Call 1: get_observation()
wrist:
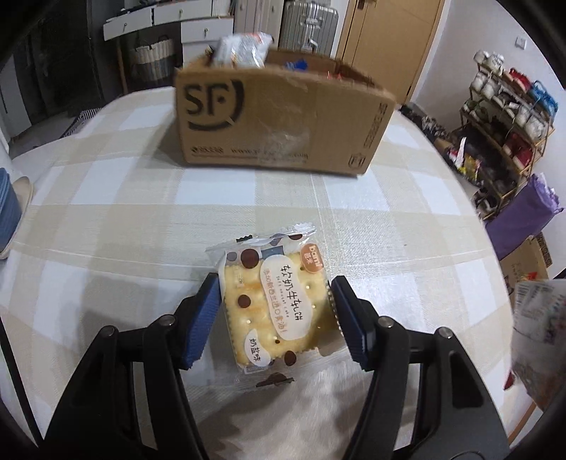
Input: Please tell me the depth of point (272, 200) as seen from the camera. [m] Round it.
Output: The picture puts point (272, 200) at a depth of 0.24 m.
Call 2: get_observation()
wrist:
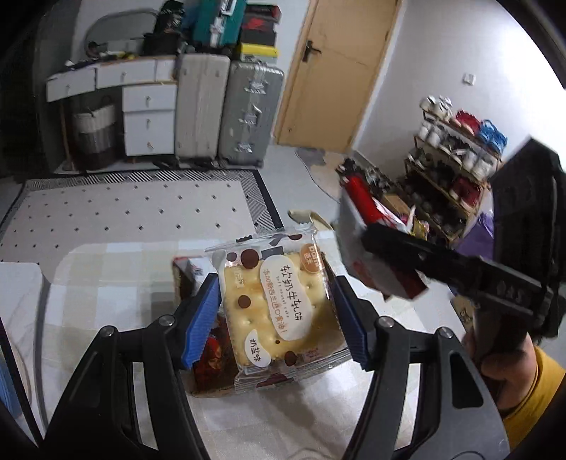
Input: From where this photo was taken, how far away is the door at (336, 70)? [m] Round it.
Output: The door at (336, 70) appears at a camera distance of 2.06 m.
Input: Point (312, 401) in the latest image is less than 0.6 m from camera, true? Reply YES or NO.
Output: YES
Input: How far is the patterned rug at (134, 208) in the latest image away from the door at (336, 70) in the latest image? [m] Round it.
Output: The real-world distance between the patterned rug at (134, 208) in the latest image and the door at (336, 70) in the latest image is approximately 2.53 m.
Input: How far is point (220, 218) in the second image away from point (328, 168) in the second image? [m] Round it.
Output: The Euclidean distance from point (220, 218) in the second image to point (328, 168) in the second image measures 1.51 m.
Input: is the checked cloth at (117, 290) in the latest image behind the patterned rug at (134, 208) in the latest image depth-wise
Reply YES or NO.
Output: NO
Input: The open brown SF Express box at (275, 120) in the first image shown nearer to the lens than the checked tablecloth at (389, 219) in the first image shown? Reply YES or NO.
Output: YES
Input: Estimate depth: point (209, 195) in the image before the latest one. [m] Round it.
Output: Seen from the camera, point (209, 195) in the image before the latest one lies at a depth of 0.23 m.
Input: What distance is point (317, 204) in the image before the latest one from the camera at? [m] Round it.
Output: Relative to the camera, point (317, 204) in the image before the latest one sits at a depth of 0.24 m.
